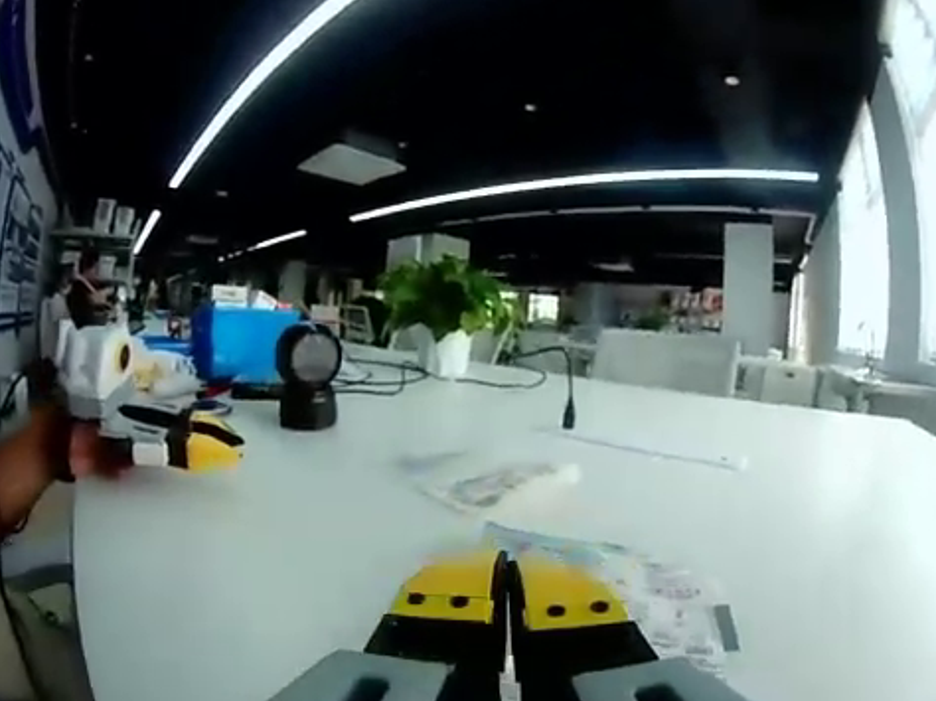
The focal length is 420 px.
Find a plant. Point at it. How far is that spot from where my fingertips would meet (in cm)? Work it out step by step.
Where the fingertips would meet: at (559, 522), depth ≈ 12.8 cm
Plant: at (447, 295), depth ≈ 99.6 cm
Ahead = object depth - fingertip depth = 99.6 - 12.8 = 86.8 cm
Right of the fingertips ≈ -19.8 cm
Down from the fingertips ≈ -19.3 cm
Total distance = sqrt(ahead^2 + right^2 + down^2) = sqrt(86.8^2 + (-19.8)^2 + (-19.3)^2) = 91.1 cm
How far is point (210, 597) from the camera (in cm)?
15.2
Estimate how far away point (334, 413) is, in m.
0.51
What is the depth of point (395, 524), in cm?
28.4
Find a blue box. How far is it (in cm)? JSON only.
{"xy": [232, 338], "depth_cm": 67.8}
